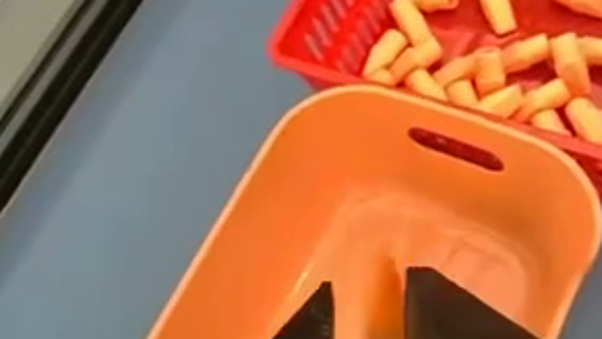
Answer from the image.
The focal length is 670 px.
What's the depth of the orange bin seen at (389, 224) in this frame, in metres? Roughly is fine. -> 0.26 m
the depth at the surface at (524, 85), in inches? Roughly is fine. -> 11 in
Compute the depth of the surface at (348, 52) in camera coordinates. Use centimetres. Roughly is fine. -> 28 cm
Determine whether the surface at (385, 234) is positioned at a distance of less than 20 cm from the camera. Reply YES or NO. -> NO
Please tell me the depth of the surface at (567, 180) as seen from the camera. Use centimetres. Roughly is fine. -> 19 cm
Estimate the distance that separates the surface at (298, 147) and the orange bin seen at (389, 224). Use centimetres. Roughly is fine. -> 5 cm
